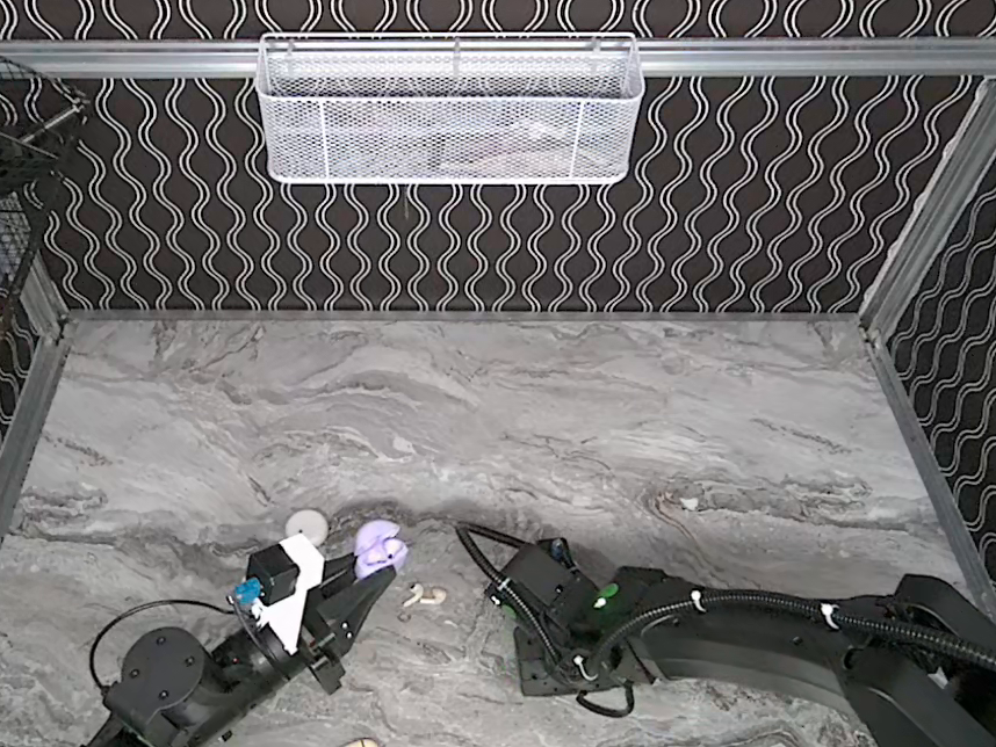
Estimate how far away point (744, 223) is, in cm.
115.1
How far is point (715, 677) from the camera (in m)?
0.593
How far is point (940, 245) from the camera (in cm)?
112.7
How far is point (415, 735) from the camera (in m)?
0.865
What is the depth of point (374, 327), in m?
1.231
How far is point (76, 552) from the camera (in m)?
0.996
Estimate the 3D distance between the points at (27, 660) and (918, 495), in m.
1.043
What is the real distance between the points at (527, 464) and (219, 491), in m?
0.378
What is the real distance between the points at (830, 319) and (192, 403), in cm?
89.9
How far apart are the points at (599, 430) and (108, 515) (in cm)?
61.2
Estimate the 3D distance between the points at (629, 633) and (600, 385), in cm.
57.3
